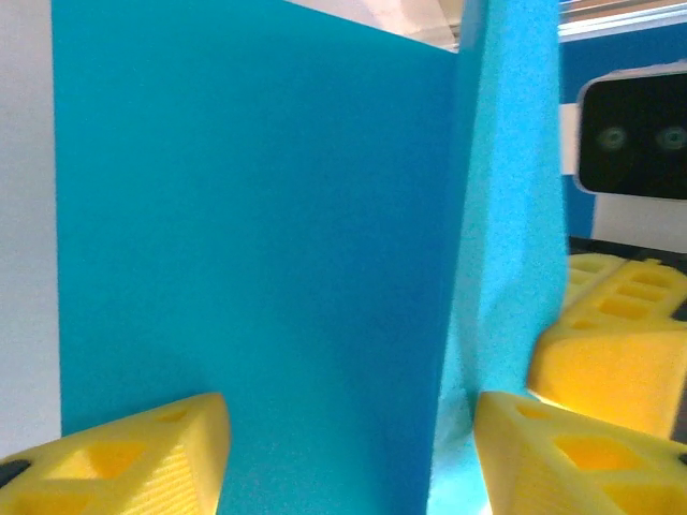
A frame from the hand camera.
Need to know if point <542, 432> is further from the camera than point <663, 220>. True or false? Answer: false
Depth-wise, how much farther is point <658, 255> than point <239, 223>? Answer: 5.5 cm
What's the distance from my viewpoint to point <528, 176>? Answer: 8.7 cm
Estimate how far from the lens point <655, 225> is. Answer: 15.1 cm
